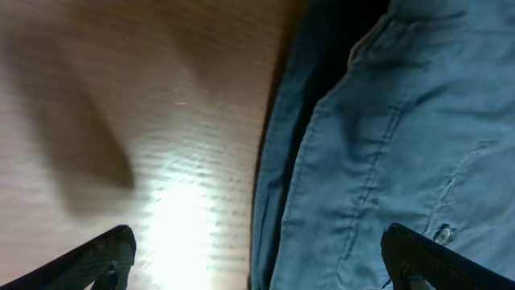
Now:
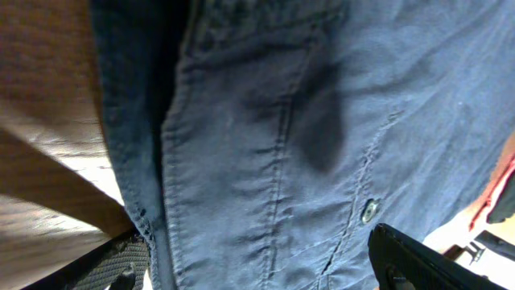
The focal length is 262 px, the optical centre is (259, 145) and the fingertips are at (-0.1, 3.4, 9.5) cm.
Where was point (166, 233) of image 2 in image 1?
[285, 187]
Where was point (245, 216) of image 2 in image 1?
[343, 191]
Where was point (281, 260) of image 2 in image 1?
[358, 244]
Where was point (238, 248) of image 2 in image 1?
[329, 220]
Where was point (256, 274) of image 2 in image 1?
[336, 249]
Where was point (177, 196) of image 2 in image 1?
[304, 158]
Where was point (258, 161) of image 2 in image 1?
[366, 149]
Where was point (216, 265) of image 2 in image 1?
[308, 229]
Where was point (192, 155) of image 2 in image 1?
[325, 129]
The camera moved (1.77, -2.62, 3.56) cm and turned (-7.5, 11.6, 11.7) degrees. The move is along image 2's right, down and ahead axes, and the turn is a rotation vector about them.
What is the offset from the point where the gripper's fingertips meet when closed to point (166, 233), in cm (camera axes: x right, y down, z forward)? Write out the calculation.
Same point in image 1: (285, 187)
Lens distortion: small
Without the rotation = (285, 187) rotated by (7.5, -11.6, -11.7) degrees = (236, 152)
Parallax in y = 152 - 233 = -81 px
Pixels from centre = 152 - 145 = 7 px
Depth = (focal length × move down - pixels from centre × move ahead) / parallax = (262 × (-2.62) - 7 × 3.56) / (-81) = (-686.44 - 24.92) / (-81) = -711.36 / (-81) = 8.8 cm
Right of the camera = (x - centre x) × depth / focal length = (166 - 259) × 8.8 / 262 = -3.1 cm
Down from the camera = (y - centre y) × depth / focal length = (233 - 145) × 8.8 / 262 = 3.0 cm
From the fingertips = (right, down, depth) - fingertips = (-3.1, 3.0, 8.8) - (-0.1, 3.4, 9.5) = (-3.0, -0.4, -0.7) cm
Between the fingers? maybe
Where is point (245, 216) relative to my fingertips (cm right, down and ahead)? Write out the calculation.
Same point in image 1: (343, 191)
Lens distortion: small
Without the rotation = (343, 191) rotated by (7.5, -11.6, -11.7) degrees = (291, 143)
Parallax in y = 143 - 216 = -73 px
Pixels from centre = 143 - 145 = -2 px
Depth = (focal length × move down - pixels from centre × move ahead) / parallax = (262 × (-2.62) - (-2) × 3.56) / (-73) = (-686.44 - (-7.12)) / (-73) = -679.32 / (-73) = 9.3 cm
Right of the camera = (x - centre x) × depth / focal length = (245 - 259) × 9.3 / 262 = -0.5 cm
Down from the camera = (y - centre y) × depth / focal length = (216 - 145) × 9.3 / 262 = 2.5 cm
From the fingertips = (right, down, depth) - fingertips = (-0.5, 2.5, 9.3) - (-0.1, 3.4, 9.5) = (-0.4, -0.9, -0.2) cm
Between the fingers? yes
